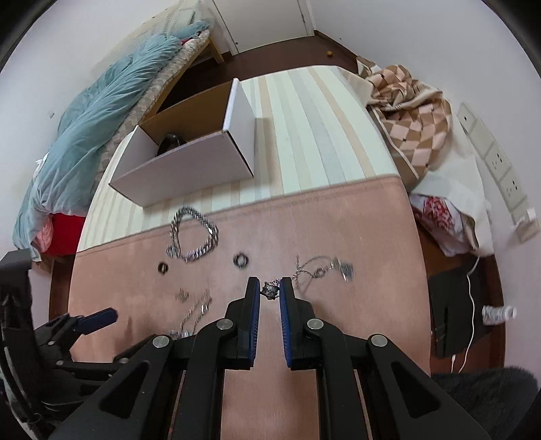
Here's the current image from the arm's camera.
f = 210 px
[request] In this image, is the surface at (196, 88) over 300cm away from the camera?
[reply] No
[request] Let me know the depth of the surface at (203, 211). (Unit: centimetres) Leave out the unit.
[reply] 22.6
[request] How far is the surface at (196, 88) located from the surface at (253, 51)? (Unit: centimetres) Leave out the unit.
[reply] 78.4
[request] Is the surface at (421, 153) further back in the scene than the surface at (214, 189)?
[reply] Yes
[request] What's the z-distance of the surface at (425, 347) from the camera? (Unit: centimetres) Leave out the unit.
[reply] 11.1
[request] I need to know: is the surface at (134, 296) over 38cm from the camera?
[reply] No
